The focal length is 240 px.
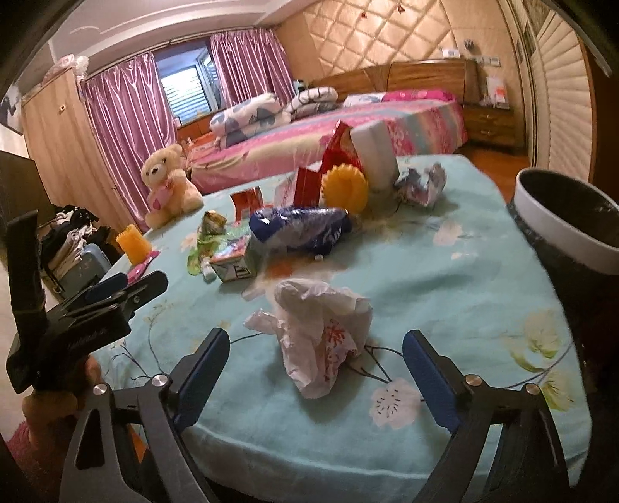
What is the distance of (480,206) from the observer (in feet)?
0.751

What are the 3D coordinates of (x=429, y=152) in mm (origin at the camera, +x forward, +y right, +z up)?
(1052, 605, 593)

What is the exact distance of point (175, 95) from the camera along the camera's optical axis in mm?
2330

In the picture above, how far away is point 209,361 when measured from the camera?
87mm

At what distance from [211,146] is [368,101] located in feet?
5.525

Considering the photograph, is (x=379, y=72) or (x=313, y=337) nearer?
(x=313, y=337)

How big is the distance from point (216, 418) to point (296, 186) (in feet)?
0.712

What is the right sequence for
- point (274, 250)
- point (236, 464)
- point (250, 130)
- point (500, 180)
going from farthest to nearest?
point (250, 130), point (500, 180), point (274, 250), point (236, 464)

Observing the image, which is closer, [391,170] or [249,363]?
[249,363]

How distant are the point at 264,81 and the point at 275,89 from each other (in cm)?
21.9

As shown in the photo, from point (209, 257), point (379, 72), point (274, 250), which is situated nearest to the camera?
point (274, 250)

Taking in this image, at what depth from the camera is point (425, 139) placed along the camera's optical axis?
1.018 metres

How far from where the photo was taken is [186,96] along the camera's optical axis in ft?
8.072

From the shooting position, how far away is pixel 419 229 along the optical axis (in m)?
0.232

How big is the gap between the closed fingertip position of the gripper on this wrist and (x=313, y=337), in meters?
0.005

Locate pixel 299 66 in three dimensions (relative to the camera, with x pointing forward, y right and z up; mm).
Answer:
(2552, -204, 2843)

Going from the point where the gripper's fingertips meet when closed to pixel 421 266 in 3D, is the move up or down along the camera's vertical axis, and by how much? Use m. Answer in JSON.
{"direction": "up", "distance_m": 0.036}

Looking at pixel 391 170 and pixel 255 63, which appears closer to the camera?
pixel 391 170

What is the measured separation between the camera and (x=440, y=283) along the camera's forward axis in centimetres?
17.1

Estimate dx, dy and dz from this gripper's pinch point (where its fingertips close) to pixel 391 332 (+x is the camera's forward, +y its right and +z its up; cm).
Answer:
(2.6, 5.2, -1.0)

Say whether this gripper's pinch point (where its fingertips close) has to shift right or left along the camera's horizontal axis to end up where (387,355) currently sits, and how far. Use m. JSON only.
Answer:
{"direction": "right", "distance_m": 0.047}

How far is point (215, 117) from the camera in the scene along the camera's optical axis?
157.6cm

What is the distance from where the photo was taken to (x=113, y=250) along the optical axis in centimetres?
103.8

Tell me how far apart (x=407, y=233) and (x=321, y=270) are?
0.096m

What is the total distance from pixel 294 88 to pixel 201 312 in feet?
11.957

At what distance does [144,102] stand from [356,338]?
294.5cm

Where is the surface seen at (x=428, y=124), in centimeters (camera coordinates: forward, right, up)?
(106.3, 64.7, 79.5)
